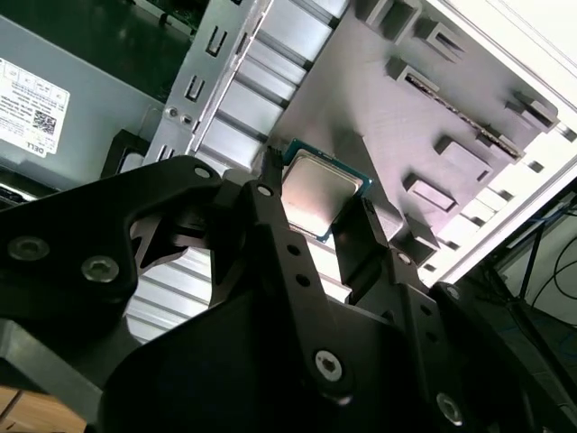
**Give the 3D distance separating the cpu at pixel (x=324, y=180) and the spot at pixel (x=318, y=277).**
6.6 cm

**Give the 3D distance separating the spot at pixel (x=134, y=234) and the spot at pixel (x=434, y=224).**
36.9 cm

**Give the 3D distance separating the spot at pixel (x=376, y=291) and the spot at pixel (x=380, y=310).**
1.0 cm

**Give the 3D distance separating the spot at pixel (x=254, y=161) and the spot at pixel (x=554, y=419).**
31.4 cm

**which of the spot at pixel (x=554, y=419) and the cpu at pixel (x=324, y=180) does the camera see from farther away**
the cpu at pixel (x=324, y=180)

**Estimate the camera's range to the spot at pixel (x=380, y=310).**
10.2 cm

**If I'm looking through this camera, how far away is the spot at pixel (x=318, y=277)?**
8.4 cm

